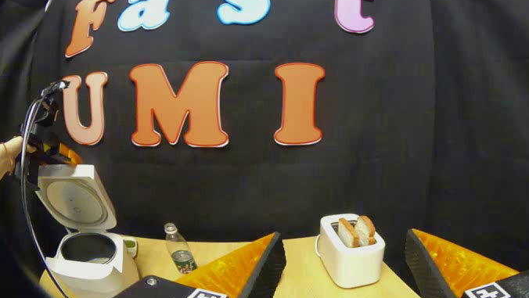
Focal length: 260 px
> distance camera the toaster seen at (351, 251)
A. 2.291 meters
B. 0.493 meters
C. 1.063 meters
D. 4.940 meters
B
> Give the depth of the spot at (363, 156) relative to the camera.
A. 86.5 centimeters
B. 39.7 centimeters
A
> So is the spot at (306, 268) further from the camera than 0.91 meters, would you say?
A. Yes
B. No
B
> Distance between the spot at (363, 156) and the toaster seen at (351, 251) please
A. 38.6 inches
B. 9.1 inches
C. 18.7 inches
C
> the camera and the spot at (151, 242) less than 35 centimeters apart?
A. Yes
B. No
B
